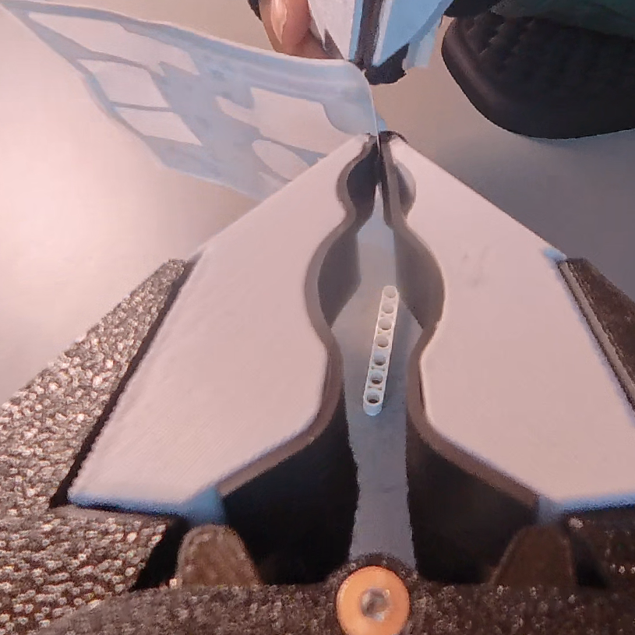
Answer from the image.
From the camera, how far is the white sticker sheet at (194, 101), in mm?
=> roughly 158mm
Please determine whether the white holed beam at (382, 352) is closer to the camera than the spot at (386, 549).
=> no
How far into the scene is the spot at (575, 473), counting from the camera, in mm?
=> roughly 68mm
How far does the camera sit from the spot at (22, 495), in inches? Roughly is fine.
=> roughly 3in
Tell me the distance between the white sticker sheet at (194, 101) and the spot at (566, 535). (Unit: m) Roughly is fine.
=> roughly 0.13m
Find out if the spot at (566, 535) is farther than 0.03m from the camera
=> yes
